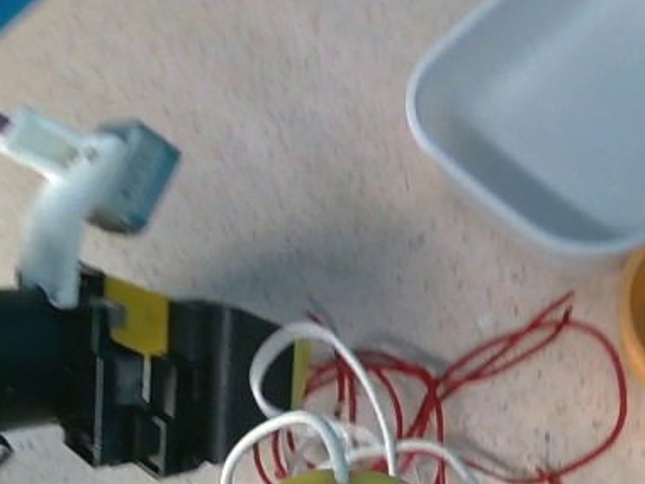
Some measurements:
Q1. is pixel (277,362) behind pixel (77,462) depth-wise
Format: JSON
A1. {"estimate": false}

